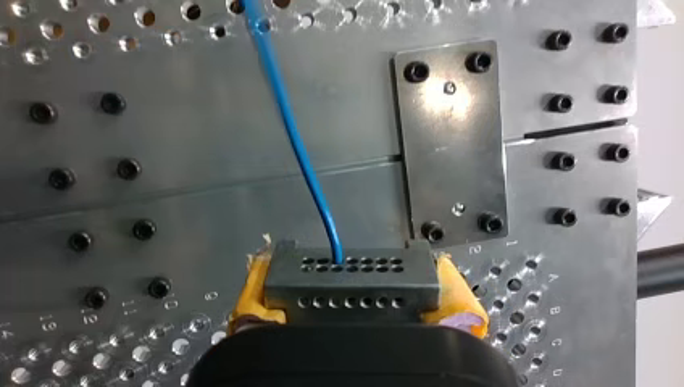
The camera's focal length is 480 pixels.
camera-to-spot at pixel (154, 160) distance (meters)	0.228
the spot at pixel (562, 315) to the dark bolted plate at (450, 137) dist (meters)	0.124
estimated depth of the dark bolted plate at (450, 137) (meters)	0.240
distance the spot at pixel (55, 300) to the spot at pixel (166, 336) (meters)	0.055
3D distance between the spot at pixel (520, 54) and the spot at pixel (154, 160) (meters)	0.183
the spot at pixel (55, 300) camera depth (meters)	0.239
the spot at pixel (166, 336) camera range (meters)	0.250
